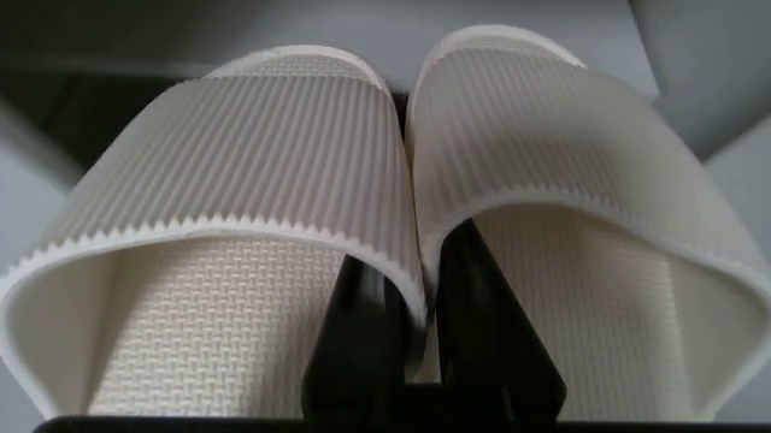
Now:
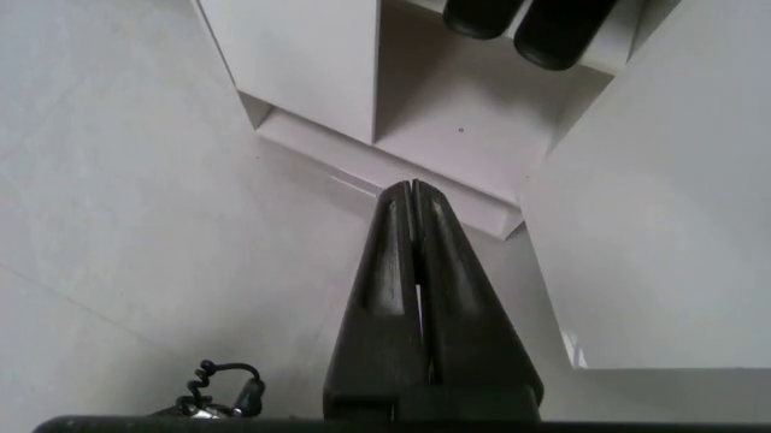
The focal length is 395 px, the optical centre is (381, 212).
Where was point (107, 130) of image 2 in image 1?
out of view
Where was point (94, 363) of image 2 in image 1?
out of view
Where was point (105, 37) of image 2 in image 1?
out of view
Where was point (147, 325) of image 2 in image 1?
out of view
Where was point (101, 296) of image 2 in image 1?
out of view
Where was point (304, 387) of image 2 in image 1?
out of view
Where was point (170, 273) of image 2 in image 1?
out of view
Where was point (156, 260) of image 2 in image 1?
out of view
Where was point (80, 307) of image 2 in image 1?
out of view
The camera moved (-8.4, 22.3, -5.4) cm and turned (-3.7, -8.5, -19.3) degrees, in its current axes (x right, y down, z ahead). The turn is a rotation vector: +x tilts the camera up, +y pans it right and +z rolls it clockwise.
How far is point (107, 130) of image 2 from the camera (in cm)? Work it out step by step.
Same point in image 1: out of view, so can't triangulate
Depth by eye ≈ 87.1 cm
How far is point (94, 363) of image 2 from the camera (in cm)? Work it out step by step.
Same point in image 1: out of view, so can't triangulate
Depth by eye ≈ 69.7 cm
